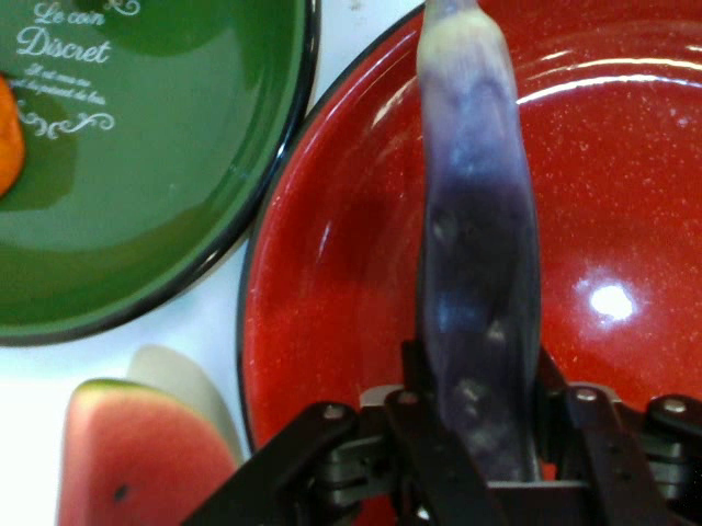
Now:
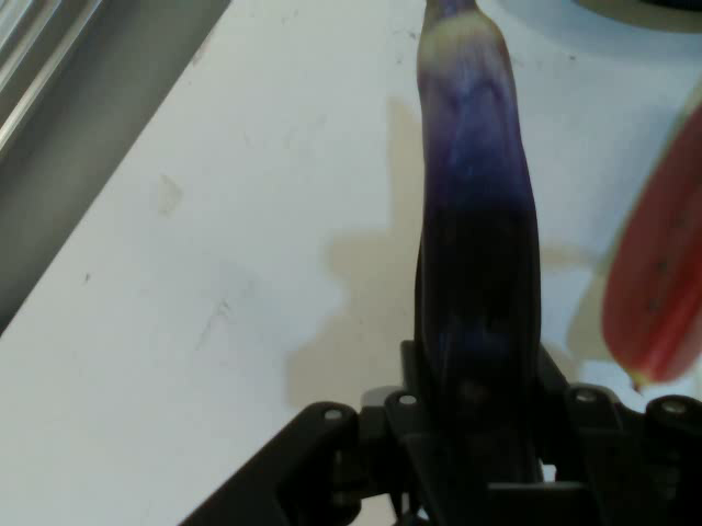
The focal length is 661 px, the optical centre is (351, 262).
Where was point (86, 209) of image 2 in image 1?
out of view
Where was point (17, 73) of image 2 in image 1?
out of view
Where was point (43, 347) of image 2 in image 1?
out of view
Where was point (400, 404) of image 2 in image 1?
on the gripper
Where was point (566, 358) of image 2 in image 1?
out of view
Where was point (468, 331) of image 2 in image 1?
moved
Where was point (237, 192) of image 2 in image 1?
out of view
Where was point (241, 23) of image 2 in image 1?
out of view
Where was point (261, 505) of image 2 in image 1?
on the gripper
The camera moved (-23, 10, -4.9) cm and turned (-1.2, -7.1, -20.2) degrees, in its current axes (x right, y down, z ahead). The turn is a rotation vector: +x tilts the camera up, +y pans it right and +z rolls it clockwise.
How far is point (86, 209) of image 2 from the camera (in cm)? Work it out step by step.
Same point in image 1: out of view, so can't triangulate
Depth by eye ≈ 41.0 cm
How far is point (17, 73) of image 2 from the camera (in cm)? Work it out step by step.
Same point in image 1: out of view, so can't triangulate
Depth by eye ≈ 42.7 cm
